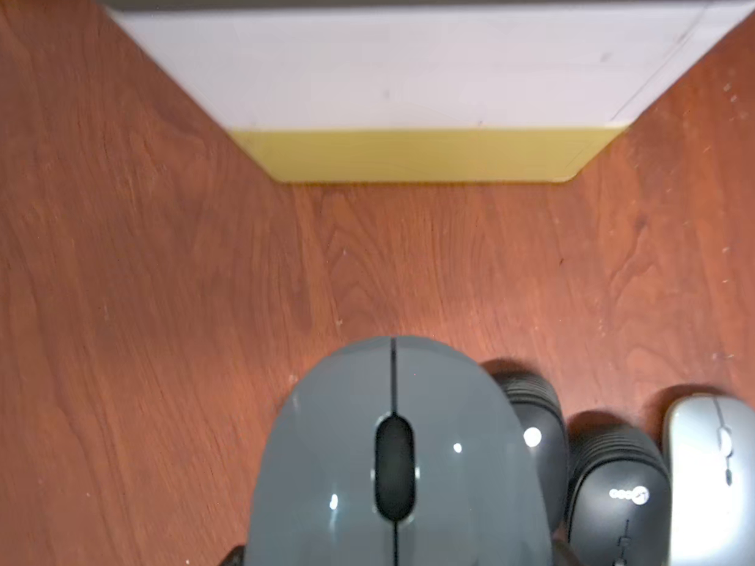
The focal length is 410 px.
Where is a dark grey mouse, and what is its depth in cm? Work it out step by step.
Position in the image: (618, 493)
Endpoints: (568, 510), (670, 513)
Apparent size = √((670 - 568)² + (513 - 510)²) = 102 px
Actual size ≈ 5.6 cm
Depth = focal length · actual size / apparent size = 410 · 5.6 / 102 = 22.5 cm
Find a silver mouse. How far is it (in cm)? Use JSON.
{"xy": [712, 437], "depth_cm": 23.6}
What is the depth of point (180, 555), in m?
0.272
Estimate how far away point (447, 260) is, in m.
0.261
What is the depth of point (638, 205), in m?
0.256
